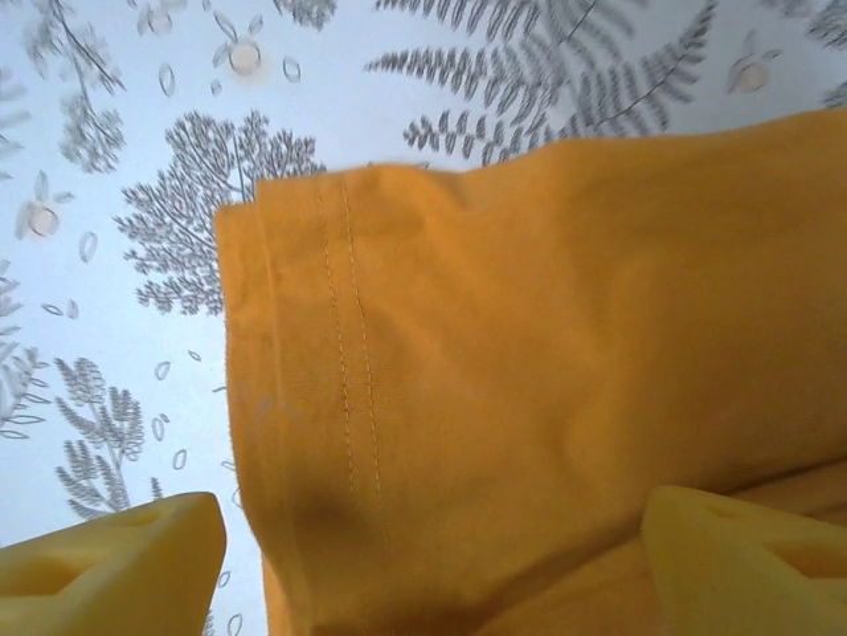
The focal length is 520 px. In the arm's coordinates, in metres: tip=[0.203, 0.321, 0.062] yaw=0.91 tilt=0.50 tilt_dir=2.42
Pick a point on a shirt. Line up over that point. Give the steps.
Shirt: pixel (556, 372)
Spot straight below the gripper: (428, 475)
Offset right in the image ~ 0.033 m
Offset up in the image ~ 0.023 m
Image right, in the arm's axes = (cos(yaw), sin(yaw)) = (cos(0.91), sin(0.91)) = (0.614, 0.790)
Image up, in the arm's axes = (-sin(yaw), cos(yaw)) = (-0.790, 0.614)
Move = offset right * image right + offset up * image up = 0.033 * (0.614, 0.790) + 0.023 * (-0.790, 0.614) = (0.002, 0.040) m
Goal = tip + move = (0.203, 0.321) + (0.002, 0.040) = (0.205, 0.361) m
Length of the move = sqrt(0.002**2 + 0.040**2) = 0.040 m
Lined up before the move (within 0.02 m)? 0.040 >= 0.02, so no
